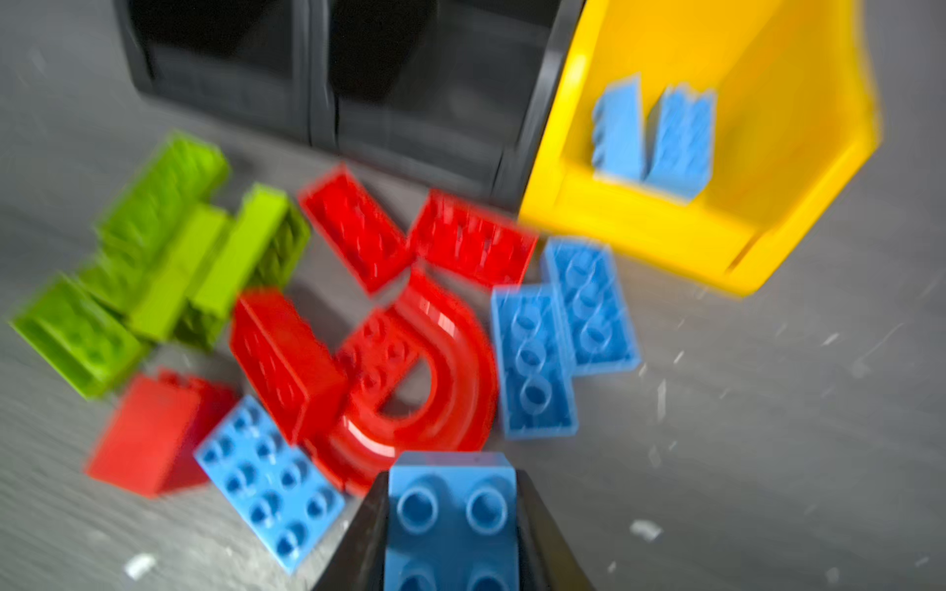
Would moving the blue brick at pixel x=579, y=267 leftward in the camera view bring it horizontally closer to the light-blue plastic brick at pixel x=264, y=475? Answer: yes
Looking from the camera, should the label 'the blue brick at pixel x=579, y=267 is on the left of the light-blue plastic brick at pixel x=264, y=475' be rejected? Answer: yes
